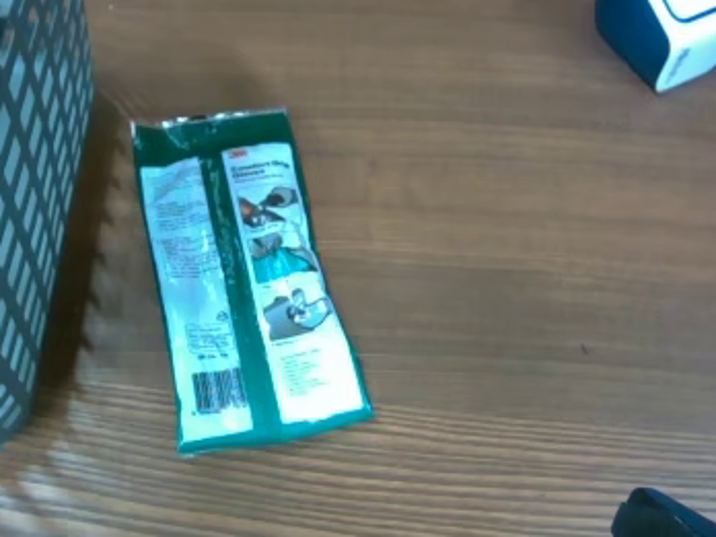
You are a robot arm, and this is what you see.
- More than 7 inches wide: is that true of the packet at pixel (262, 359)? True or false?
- false
